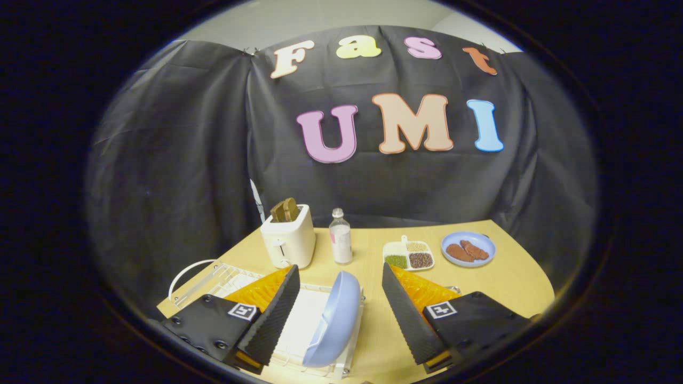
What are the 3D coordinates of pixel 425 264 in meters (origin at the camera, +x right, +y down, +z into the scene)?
(0.235, 0.224, 0.447)

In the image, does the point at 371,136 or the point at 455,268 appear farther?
the point at 371,136

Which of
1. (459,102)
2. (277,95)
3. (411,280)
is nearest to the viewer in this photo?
(411,280)

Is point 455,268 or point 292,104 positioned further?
point 292,104

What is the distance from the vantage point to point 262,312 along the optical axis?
0.065 meters

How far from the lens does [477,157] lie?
639mm

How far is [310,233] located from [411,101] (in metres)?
0.775

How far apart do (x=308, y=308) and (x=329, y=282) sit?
11.7 centimetres

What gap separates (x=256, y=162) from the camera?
2.828ft

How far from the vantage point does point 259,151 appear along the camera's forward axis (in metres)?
0.823

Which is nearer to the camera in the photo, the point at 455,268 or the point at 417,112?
the point at 455,268

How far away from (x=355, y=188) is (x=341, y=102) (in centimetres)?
49.2

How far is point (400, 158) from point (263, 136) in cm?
71.4

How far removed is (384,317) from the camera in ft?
0.941

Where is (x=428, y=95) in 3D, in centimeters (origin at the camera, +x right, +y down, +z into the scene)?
(37.9, -54.7, 60.4)

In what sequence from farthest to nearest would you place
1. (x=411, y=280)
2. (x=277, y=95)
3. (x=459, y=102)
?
(x=277, y=95) → (x=459, y=102) → (x=411, y=280)

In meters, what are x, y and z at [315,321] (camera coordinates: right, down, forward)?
(-0.065, 0.298, 0.278)

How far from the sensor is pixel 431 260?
1.522 feet

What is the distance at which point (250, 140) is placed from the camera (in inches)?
32.01

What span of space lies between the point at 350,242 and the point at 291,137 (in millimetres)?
664

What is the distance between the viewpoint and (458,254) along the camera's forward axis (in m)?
0.452

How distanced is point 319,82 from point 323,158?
18.14 inches

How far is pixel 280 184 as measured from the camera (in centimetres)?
90.2
